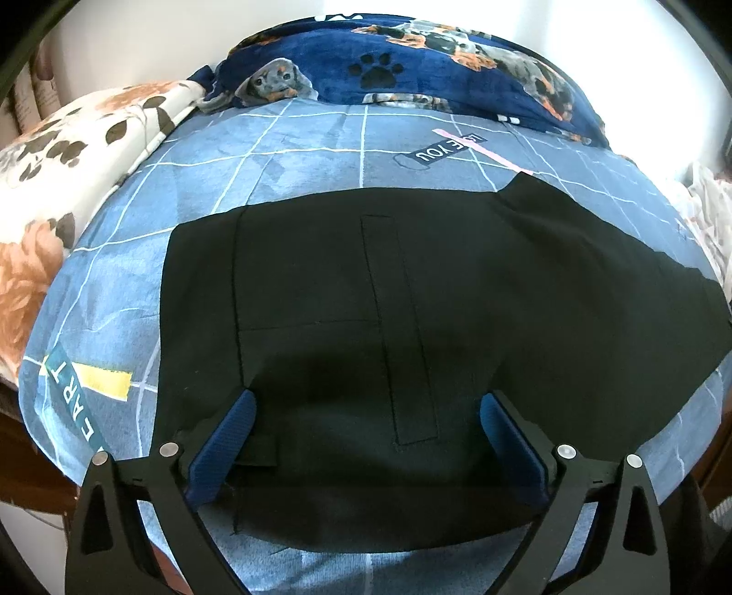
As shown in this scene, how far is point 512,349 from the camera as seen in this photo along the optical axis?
0.399 ft

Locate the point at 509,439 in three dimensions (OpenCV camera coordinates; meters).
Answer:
(0.048, 0.043, 0.079)

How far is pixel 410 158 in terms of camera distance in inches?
9.89

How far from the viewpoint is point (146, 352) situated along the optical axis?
0.423 ft

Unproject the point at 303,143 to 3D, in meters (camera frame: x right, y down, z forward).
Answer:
(-0.069, -0.182, 0.263)

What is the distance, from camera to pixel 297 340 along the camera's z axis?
0.116 m

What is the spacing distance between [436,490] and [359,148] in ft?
0.957

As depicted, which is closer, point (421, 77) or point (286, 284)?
point (286, 284)

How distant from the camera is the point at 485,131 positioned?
1.038 ft

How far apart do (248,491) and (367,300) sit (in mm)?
97

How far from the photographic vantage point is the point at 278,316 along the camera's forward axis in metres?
0.121

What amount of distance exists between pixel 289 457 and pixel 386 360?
5.6 centimetres

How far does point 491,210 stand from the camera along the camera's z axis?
174 mm

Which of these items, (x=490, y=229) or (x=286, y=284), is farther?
(x=490, y=229)

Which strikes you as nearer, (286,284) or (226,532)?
(226,532)

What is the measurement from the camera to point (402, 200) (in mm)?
161

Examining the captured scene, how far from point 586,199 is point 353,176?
28.8cm

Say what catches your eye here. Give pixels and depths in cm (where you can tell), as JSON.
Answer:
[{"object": "floral pillow", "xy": [68, 151]}, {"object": "navy dog-print blanket", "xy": [435, 60]}, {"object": "blue checked bed sheet", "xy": [274, 182], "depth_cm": 21.9}]
